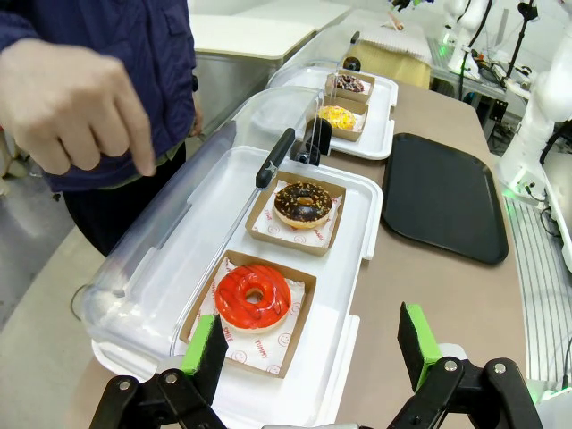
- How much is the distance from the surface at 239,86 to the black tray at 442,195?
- 241.0 cm
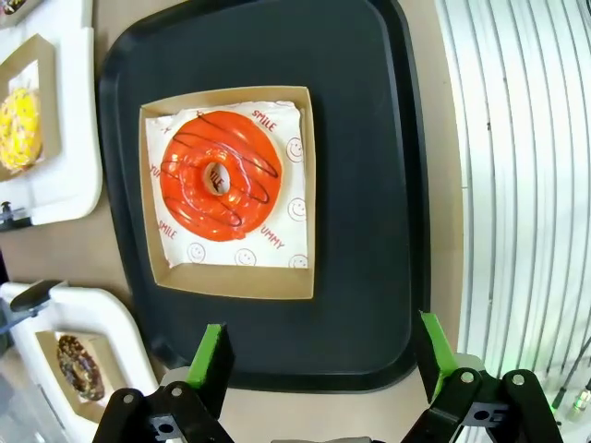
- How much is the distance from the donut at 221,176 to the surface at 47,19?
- 31.9 cm
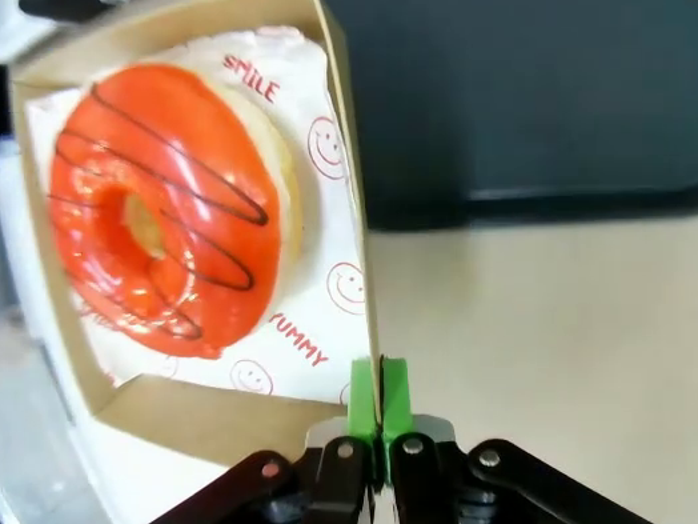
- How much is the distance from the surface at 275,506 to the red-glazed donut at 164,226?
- 7.6 cm
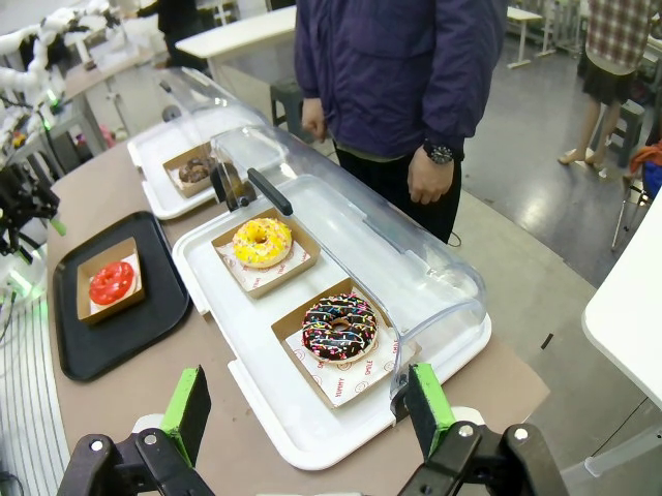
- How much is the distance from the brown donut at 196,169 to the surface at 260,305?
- 39.7 cm
